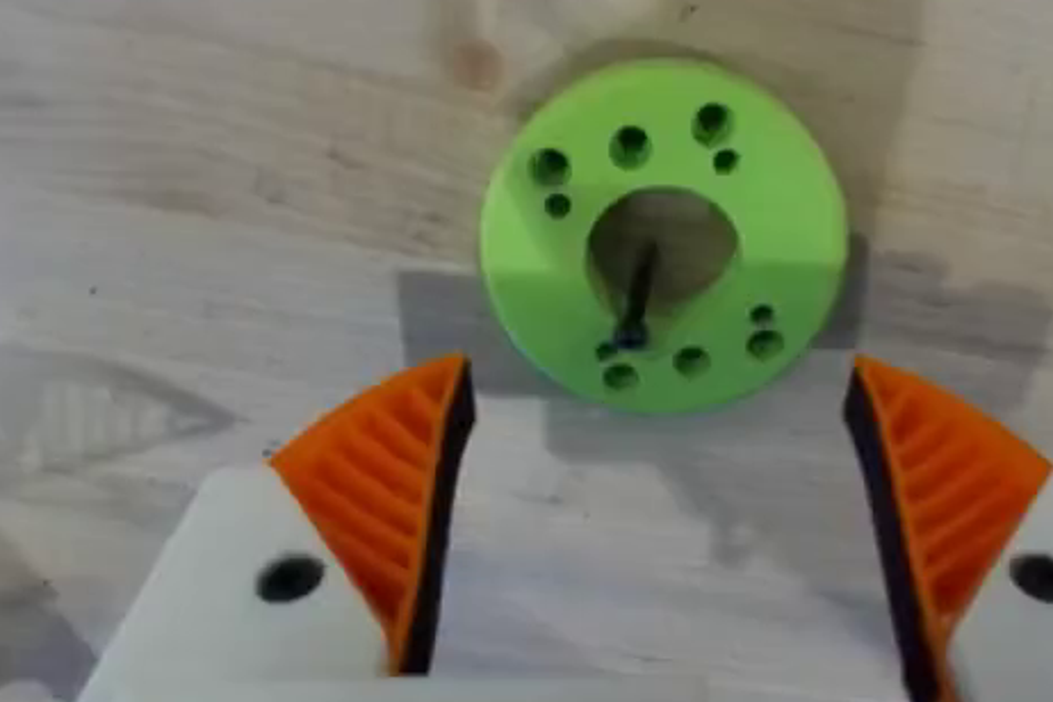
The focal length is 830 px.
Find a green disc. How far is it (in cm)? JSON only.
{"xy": [719, 147], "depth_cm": 18.7}
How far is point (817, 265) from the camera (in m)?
0.202
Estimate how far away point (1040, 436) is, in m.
0.246
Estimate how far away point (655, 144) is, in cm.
18.7
